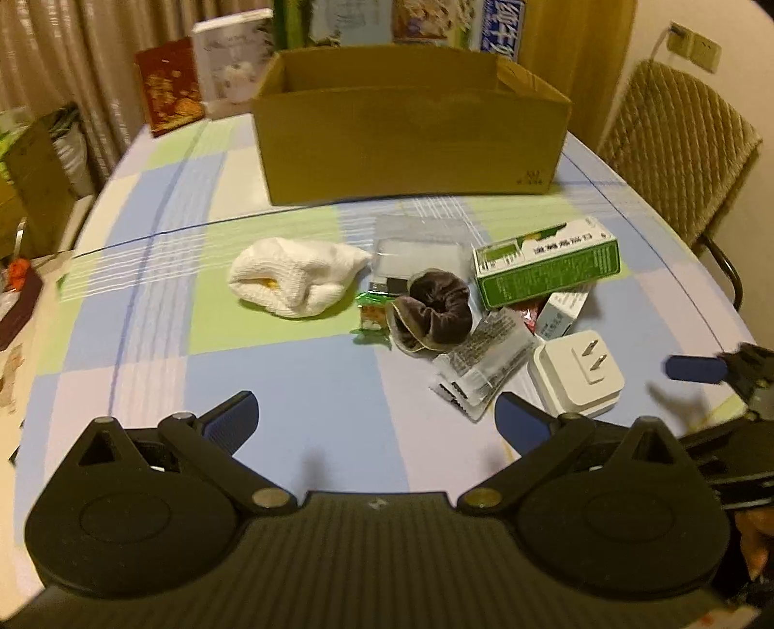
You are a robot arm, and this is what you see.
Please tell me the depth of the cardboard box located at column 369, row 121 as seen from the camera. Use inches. I'd estimate 12.1 in.
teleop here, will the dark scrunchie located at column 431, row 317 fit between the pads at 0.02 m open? No.
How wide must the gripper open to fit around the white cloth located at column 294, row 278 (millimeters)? I'd estimate 58 mm.
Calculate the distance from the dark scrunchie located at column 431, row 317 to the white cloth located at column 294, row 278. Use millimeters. Around 100 mm.
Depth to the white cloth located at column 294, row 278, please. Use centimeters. It's about 25.1 cm away.
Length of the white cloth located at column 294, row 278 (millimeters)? It comes to about 93 mm.
